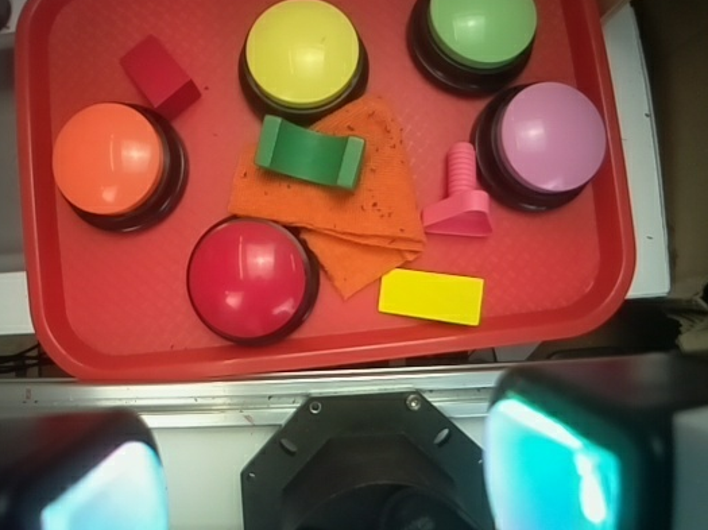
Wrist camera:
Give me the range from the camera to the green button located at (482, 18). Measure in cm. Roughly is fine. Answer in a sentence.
It's roughly 29 centimeters from the lens.
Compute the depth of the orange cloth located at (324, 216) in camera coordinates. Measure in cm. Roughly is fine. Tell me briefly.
Roughly 28 centimeters from the viewpoint.
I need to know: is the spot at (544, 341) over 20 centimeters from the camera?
yep
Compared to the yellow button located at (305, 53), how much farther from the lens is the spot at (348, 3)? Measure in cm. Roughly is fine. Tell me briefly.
by 5 centimeters
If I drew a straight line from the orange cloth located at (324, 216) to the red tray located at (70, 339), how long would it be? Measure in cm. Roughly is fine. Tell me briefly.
19 centimeters
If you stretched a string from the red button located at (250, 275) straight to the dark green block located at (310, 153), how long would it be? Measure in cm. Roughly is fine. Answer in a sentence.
That's roughly 9 centimeters.
